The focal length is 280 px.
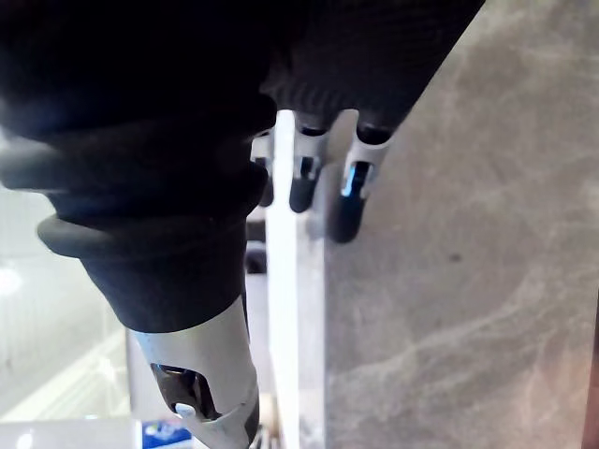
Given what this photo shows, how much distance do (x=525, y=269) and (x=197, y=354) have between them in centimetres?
17.6

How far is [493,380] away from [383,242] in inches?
4.01

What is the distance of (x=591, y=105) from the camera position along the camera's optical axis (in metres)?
0.156

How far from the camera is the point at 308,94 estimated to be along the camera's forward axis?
2.97 inches

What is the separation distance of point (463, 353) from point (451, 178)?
0.308ft

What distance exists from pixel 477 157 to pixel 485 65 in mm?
48

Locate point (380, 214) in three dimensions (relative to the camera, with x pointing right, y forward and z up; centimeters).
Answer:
(4.5, 14.2, 1.1)

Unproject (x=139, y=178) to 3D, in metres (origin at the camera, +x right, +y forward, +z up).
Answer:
(-0.025, 0.047, 0.010)

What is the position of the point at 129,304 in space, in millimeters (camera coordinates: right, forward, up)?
(-36, 62, -15)

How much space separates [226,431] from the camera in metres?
0.085

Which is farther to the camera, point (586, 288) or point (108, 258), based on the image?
point (586, 288)

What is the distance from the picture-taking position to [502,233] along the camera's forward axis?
0.499 feet

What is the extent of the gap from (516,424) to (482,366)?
4.4 centimetres

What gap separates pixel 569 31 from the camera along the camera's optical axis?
153mm

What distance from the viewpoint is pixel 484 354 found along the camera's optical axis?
0.154 m

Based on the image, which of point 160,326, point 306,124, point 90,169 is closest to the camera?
point 90,169

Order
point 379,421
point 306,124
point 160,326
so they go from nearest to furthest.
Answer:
point 160,326 < point 306,124 < point 379,421

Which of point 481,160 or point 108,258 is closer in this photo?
point 108,258

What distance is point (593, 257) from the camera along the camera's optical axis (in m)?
0.160

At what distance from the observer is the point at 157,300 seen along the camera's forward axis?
0.061 metres

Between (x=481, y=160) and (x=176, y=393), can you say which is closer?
(x=176, y=393)

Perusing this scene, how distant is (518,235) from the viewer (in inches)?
6.05

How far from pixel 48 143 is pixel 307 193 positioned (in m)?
0.111
